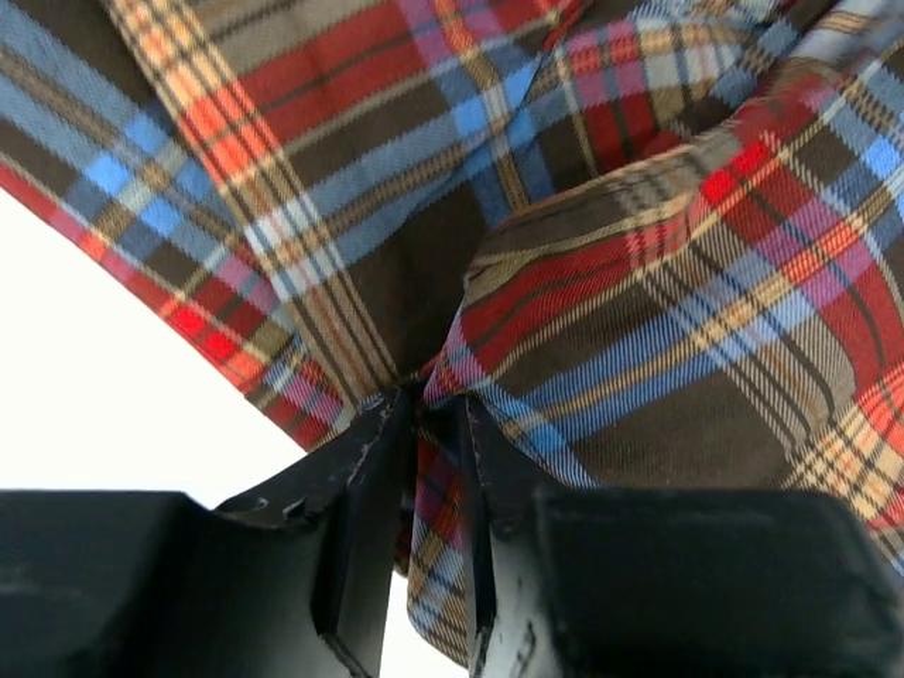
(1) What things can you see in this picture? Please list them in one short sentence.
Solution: I can see a crumpled plaid fabric item, a white surface, and the two dark jaws of a gripper.
(2) How far is it from the fingertips to the plaid shirt located at (678, 325) (millimetres)?
Solution: 67 millimeters
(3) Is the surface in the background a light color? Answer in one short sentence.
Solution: Yes, the background surface is white.
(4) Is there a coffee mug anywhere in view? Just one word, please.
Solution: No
